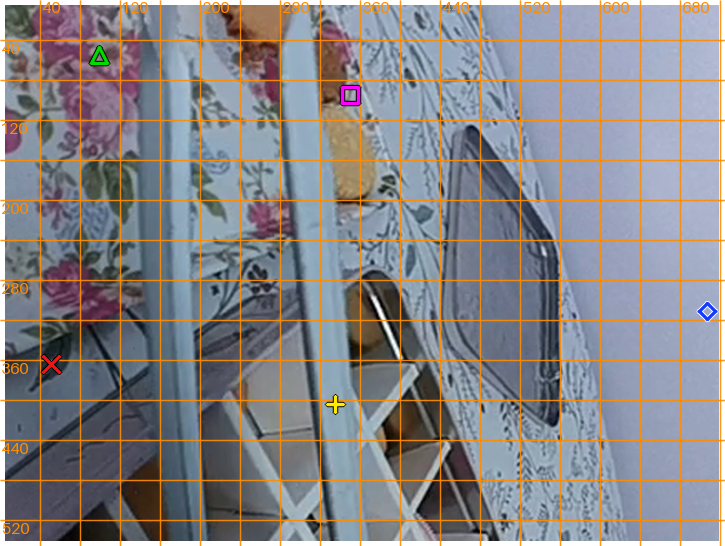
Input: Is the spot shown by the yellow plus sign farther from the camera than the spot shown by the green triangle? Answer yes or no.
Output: no
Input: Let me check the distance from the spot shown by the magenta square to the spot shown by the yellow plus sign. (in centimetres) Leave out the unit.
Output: 27.0
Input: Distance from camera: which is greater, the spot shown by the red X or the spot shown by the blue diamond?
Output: spot shown by the blue diamond
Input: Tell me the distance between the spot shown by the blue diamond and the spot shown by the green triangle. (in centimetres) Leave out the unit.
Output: 59.4
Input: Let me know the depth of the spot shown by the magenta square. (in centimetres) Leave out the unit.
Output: 32.3
